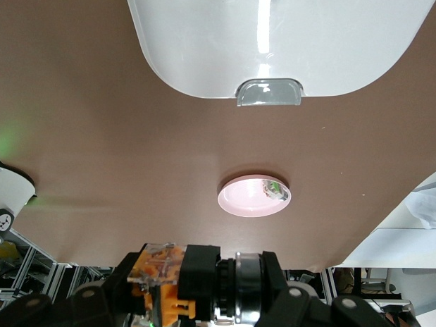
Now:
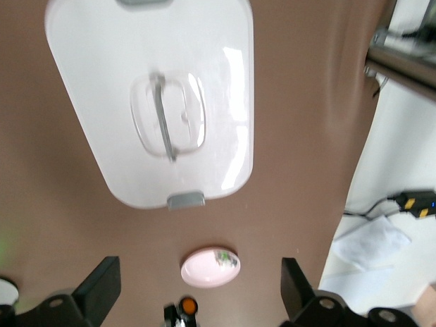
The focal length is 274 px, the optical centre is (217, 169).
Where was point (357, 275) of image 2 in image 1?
[417, 231]
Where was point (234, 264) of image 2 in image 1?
[285, 197]
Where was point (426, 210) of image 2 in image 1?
out of view
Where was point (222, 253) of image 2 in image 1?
[272, 183]
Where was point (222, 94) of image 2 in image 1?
out of view
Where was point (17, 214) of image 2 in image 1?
[19, 93]
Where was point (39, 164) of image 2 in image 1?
[38, 14]
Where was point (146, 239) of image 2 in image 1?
[183, 151]
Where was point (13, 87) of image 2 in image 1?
out of view
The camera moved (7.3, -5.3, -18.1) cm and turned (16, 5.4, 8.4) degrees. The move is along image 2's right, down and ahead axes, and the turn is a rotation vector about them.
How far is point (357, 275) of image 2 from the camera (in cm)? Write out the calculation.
In image 1: (417, 231)
Lens distortion: small
With the camera's turn undone = (417, 231) rotated by (-16, -5.4, -8.4) degrees = (408, 281)
Disparity in x = 408 - 357 = 51 px
Pixels from centre = 408 - 217 = 191 px
Depth = (focal length * move right - pixels from centre * move ahead) / disparity = (274 * 7.3 - 191 * (-18.1)) / 51 = (2000.2 - (-3457.1)) / 51 = 5457.3 / 51 = 107.0 cm
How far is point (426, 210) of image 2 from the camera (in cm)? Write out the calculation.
In image 1: out of view, so can't triangulate
Estimated depth: about 83.7 cm
